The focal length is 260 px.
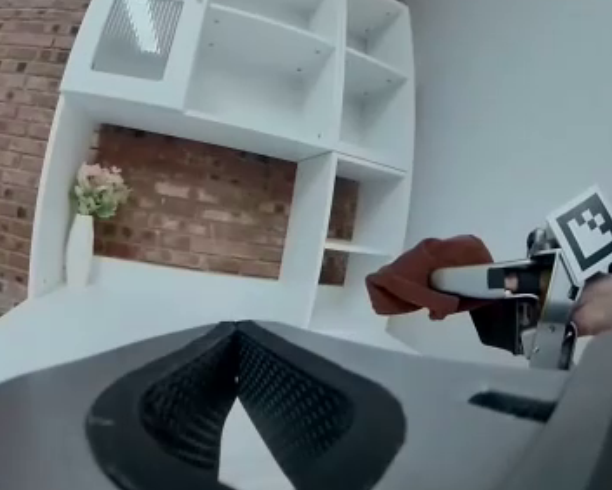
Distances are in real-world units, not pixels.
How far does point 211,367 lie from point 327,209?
2.106 ft

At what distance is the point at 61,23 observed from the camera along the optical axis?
46.4 cm

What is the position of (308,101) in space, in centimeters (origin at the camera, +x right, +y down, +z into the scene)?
(2.7, -47.2, 80.4)

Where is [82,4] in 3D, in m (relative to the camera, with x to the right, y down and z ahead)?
(-0.787, -0.895, 0.481)

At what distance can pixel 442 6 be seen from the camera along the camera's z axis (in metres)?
0.973

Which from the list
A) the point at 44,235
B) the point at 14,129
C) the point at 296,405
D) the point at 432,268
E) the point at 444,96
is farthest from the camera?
the point at 444,96

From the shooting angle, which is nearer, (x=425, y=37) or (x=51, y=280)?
(x=51, y=280)

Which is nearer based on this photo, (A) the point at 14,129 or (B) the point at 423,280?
(B) the point at 423,280

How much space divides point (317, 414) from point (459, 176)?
46.73 inches

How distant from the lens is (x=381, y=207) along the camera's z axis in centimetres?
91.0

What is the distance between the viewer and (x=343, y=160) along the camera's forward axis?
28.48 inches

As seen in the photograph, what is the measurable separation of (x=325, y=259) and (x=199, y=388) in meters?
1.015

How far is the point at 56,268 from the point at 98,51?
0.590 meters

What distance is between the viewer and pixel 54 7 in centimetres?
42.7

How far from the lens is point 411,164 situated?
83.3 centimetres

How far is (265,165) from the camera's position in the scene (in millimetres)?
923

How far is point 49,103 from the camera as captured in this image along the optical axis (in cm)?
52.8

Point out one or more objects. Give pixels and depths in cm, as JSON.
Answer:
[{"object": "shelf", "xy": [263, 46], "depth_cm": 66.2}]
